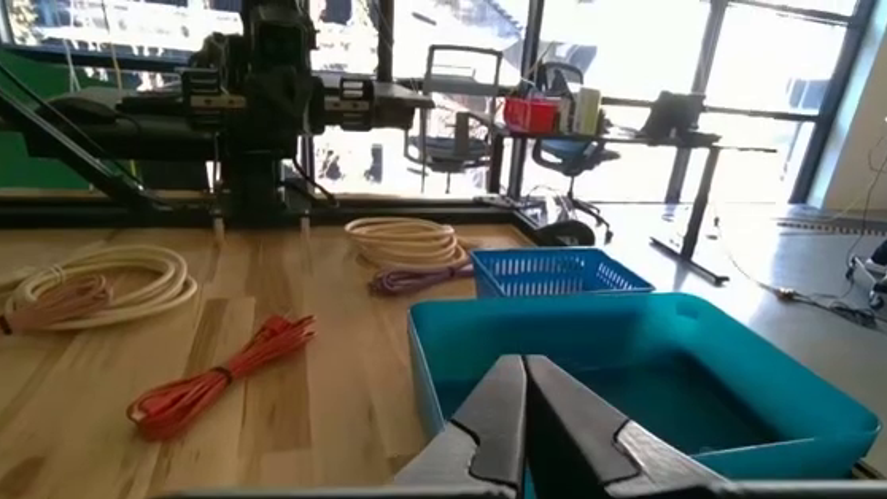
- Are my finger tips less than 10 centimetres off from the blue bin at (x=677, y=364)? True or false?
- False
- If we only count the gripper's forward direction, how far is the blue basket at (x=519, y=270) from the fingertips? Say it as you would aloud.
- Forty-one centimetres
